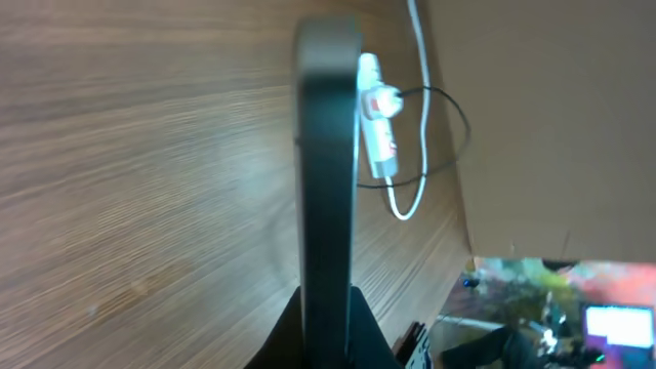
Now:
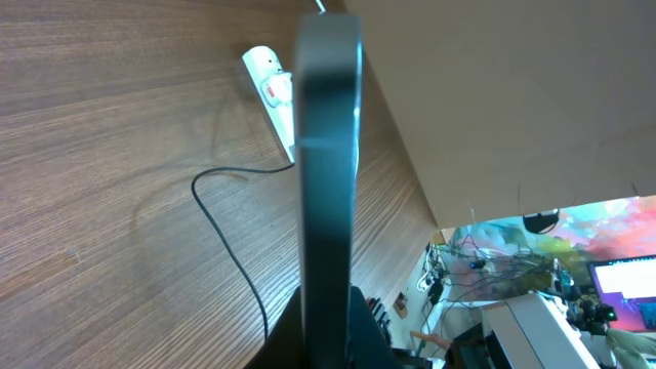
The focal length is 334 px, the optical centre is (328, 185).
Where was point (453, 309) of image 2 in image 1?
[442, 322]
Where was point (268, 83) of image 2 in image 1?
[374, 95]
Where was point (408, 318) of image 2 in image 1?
hidden
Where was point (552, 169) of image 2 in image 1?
[610, 225]
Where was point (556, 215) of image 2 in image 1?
[577, 260]
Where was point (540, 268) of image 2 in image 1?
[533, 298]
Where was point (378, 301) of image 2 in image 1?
[423, 326]
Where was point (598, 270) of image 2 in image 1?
[589, 310]
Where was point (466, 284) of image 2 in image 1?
[457, 301]
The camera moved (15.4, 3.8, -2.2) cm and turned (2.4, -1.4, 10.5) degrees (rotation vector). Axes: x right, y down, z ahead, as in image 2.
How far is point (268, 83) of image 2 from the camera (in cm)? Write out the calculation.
Same point in image 1: (374, 95)
Lens distortion: small
Corrected for the turn = (374, 95) rotated by (-2.4, 1.4, -10.5) degrees = (366, 102)
Parallax in x = 366 − 268 = 98 px
Pixels from centre = 366 − 328 = 38 px
Depth = (focal length × move right − pixels from centre × move ahead) ÷ parallax = (334 × 15.4 − 38 × (-2.2)) ÷ 98 = (5143.6 − (-83.6)) ÷ 98 = 5227.2 ÷ 98 = 53.3 cm
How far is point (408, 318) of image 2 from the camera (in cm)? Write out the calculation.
Same point in image 1: hidden, so can't triangulate
Depth ≈ 209.6 cm
